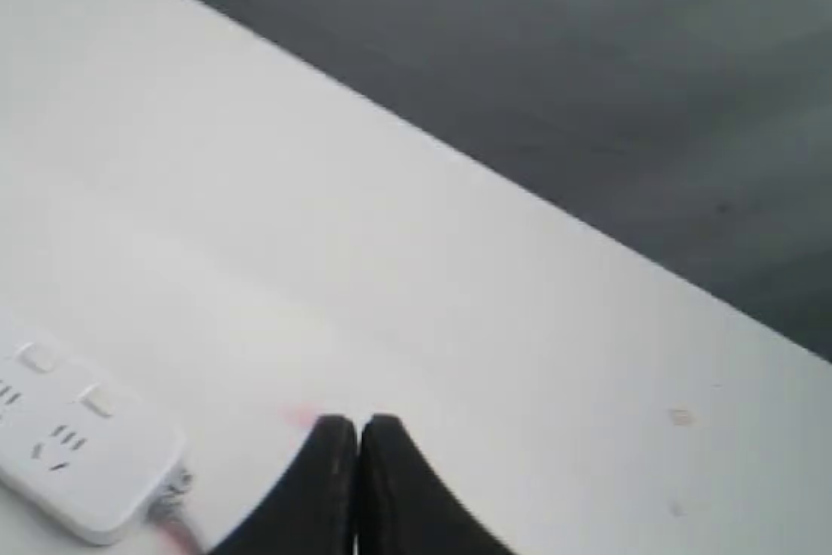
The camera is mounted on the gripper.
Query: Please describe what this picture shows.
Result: A white power strip with a cord lies at the left of a pale, lightly marked surface, with a dark grey area beyond its edge and the dark tips of a gripper at the bottom.
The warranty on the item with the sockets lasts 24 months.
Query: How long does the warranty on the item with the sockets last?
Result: The warranty lasts 24 months.
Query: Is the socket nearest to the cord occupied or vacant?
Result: Vacant, with nothing plugged in
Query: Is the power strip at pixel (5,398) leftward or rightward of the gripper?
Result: left
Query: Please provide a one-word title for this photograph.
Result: Workspace
